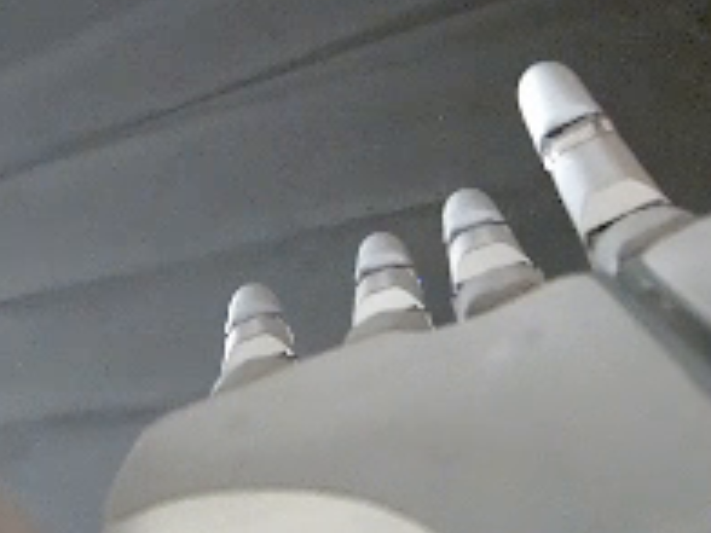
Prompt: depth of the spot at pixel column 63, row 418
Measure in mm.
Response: roughly 553 millimeters

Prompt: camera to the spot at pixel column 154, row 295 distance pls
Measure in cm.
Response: roughly 54.1 centimeters

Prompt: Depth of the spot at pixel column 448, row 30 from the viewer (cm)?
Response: roughly 49.4 centimeters

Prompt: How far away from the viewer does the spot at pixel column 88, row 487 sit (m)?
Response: roughly 0.544 meters

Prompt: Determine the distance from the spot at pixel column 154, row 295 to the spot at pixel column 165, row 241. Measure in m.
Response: roughly 0.034 meters

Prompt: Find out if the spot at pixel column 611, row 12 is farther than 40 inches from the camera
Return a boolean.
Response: false

